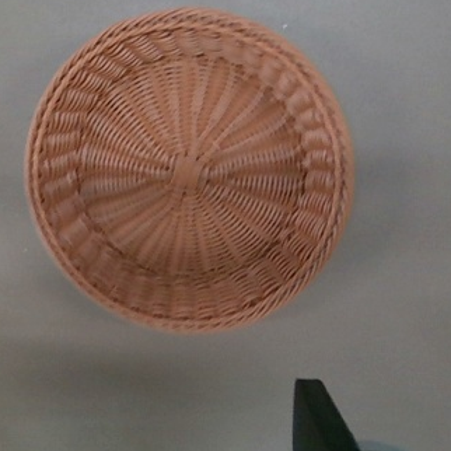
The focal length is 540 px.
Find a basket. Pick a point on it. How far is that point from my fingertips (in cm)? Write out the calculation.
Where the fingertips would meet: at (138, 387), depth: about 16.3 cm
Basket: at (189, 185), depth: about 52.7 cm
Ahead = object depth - fingertip depth = 52.7 - 16.3 = 36.4 cm
Right of the fingertips: about 2.3 cm
Down from the fingertips: about -7.9 cm
Distance = sqrt(ahead^2 + right^2 + down^2) = sqrt(36.4^2 + 2.3^2 + (-7.9)^2) = 37.3 cm
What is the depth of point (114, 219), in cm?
54.4
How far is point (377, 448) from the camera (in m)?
0.60
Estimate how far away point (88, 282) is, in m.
0.52
